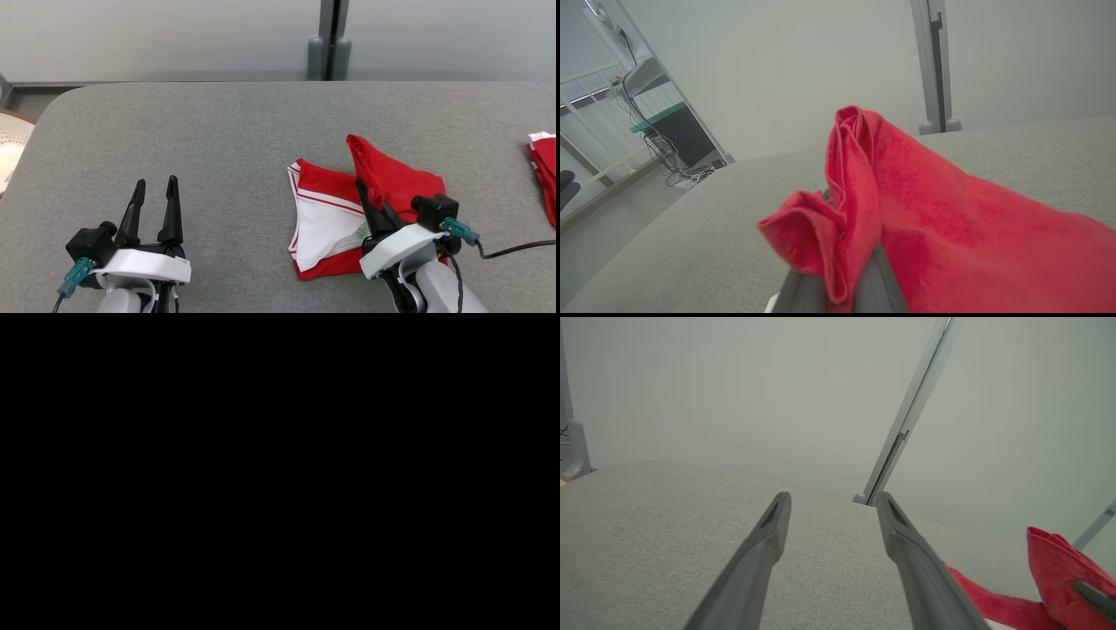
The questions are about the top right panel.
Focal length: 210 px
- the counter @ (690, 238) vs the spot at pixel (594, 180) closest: The counter @ (690, 238).
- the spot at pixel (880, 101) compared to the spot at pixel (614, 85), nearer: The spot at pixel (880, 101).
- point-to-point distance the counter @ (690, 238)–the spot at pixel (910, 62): 61 centimetres.
